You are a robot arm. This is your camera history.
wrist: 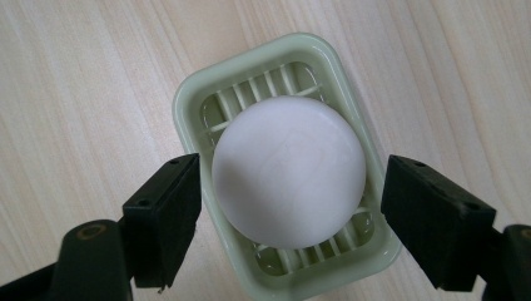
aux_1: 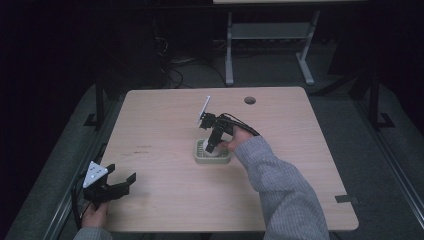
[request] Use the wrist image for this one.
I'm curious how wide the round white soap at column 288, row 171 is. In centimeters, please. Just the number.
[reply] 6
